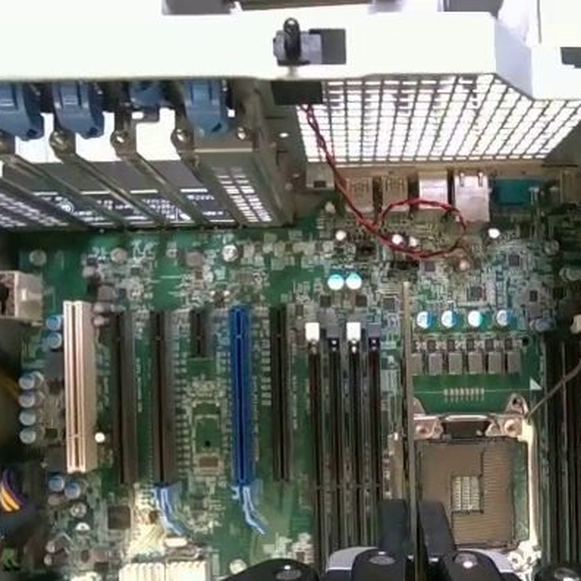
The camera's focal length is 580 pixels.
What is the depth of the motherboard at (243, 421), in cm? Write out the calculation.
Real span ≈ 27.8 cm
Edges: (26, 448), (546, 385)
Apparent span = √((546 - 26)² + (448 - 385)²) = 524 px
Distance from the camera = focal length × real span / apparent span = 580 × 27.8 / 524 = 30.8 cm
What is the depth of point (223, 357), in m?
0.308
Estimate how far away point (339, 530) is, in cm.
30.5
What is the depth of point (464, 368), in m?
0.308
